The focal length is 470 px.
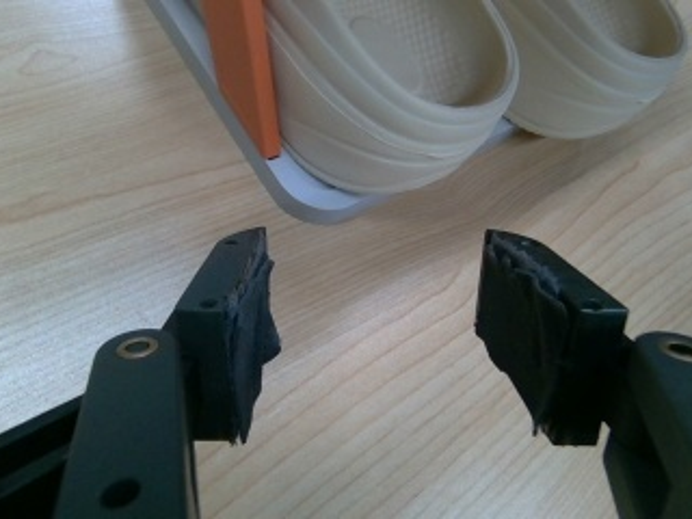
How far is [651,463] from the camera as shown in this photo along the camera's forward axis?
68mm

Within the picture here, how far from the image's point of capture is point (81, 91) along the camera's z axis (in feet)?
0.58

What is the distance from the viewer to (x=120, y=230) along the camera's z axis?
163 mm

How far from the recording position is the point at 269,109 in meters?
0.17

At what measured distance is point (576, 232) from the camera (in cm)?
24.0

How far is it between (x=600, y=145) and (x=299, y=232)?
195mm

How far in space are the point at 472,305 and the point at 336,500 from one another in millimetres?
95

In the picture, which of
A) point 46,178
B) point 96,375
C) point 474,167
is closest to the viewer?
point 96,375

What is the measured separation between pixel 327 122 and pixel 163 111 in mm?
74

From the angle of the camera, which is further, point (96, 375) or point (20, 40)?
point (20, 40)

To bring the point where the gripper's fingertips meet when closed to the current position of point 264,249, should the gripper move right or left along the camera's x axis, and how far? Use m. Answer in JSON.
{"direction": "left", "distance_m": 0.024}

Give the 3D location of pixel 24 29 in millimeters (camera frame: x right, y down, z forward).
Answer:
(-128, -92, 180)

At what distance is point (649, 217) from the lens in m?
0.27

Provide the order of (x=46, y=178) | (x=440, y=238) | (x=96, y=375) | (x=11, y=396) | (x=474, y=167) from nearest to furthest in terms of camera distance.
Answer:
(x=96, y=375), (x=11, y=396), (x=46, y=178), (x=440, y=238), (x=474, y=167)

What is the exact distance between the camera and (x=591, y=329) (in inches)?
2.86

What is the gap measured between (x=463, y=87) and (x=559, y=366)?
13.6 cm

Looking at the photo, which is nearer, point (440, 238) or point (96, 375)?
point (96, 375)

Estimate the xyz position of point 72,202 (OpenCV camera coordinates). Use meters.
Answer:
(-0.096, -0.020, 0.161)

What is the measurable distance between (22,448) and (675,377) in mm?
88

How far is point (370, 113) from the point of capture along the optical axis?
0.499 ft

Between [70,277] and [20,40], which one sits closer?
[70,277]

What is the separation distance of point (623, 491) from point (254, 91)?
151 mm

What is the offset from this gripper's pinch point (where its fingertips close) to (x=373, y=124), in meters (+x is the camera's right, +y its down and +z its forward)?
(0.003, -0.046, 0.042)

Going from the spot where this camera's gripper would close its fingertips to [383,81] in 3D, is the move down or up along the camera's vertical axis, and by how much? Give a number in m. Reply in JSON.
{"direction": "up", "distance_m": 0.058}

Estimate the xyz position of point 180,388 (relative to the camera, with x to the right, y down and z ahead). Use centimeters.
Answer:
(-2.2, 1.7, 6.2)

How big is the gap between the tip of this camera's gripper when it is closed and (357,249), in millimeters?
81

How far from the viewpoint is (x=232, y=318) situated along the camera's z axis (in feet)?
0.25
